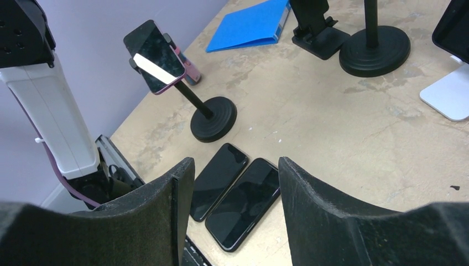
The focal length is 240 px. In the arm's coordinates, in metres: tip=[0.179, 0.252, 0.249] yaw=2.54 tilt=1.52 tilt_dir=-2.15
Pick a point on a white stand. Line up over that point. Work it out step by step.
White stand: at (445, 95)
Going straight down, the gripper lands at: (319, 240)
Gap right in the picture: about 0.211 m
Gap up in the picture: about 0.165 m
Picture right, in the arm's axes = (cos(yaw), sin(yaw)) = (cos(2.54), sin(2.54)) = (-0.824, 0.566)
Picture up, in the arm's axes = (-sin(yaw), cos(yaw)) = (-0.566, -0.824)
Move = gap right * picture right + gap up * picture up = 0.211 * (-0.824, 0.566) + 0.165 * (-0.566, -0.824) = (-0.267, -0.017) m
Goal = tip + move = (0.179, 0.252) + (-0.267, -0.017) = (-0.088, 0.235) m
Length of the move = sqrt((-0.267)^2 + (-0.017)^2) = 0.268 m
Lined up before the move (within 0.02 m)? 0.268 >= 0.02, so no
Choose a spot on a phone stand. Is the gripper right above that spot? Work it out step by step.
Phone stand: at (375, 51)
Going straight down, the gripper lands at: (319, 240)
Gap right in the picture: about 0.157 m
Gap up in the picture: about 0.284 m
Picture right, in the arm's axes = (cos(yaw), sin(yaw)) = (cos(2.54), sin(2.54)) = (-0.824, 0.566)
Picture up, in the arm's axes = (-sin(yaw), cos(yaw)) = (-0.566, -0.824)
Move = gap right * picture right + gap up * picture up = 0.157 * (-0.824, 0.566) + 0.284 * (-0.566, -0.824) = (-0.290, -0.145) m
Goal = tip + move = (0.179, 0.252) + (-0.290, -0.145) = (-0.111, 0.107) m
Length of the move = sqrt((-0.290)^2 + (-0.145)^2) = 0.324 m
Lined up (within 0.02 m)? 0.324 >= 0.02, so no
